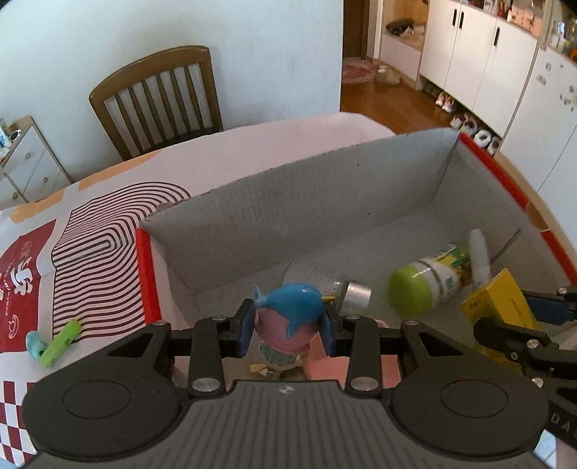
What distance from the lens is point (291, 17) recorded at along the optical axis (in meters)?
0.737

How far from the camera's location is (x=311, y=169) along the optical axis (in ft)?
0.602

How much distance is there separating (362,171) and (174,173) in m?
0.257

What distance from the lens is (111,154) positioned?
94.4cm

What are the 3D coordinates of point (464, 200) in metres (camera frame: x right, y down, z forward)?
(0.179, -0.040, 0.224)

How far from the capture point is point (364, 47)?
2246 millimetres

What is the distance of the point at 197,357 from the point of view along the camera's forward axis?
0.073m

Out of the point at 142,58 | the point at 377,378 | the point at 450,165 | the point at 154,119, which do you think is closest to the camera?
the point at 377,378

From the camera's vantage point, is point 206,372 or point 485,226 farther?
point 485,226

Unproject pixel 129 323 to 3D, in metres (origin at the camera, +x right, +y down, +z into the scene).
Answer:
(-0.155, 0.082, 0.228)

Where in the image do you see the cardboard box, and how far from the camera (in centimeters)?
(296, 202), 20.1 centimeters

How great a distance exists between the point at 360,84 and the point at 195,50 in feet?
5.961

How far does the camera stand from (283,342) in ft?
0.410

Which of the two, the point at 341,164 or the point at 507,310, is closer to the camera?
the point at 507,310

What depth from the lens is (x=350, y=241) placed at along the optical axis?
0.264 m

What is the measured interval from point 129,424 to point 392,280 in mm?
211

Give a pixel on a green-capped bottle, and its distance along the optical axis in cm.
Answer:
(429, 285), 18.6 cm

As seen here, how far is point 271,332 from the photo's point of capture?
0.415 feet

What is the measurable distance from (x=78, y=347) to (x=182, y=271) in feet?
0.546
